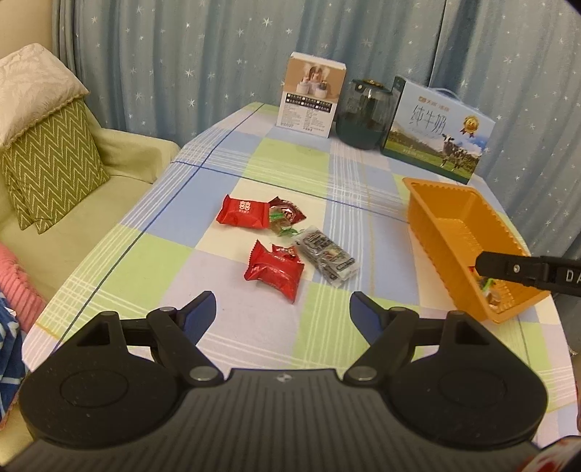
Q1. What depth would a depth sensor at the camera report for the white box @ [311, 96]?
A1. approx. 57.8cm

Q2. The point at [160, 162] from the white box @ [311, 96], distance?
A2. approx. 58.9cm

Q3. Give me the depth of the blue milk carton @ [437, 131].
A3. approx. 56.0cm

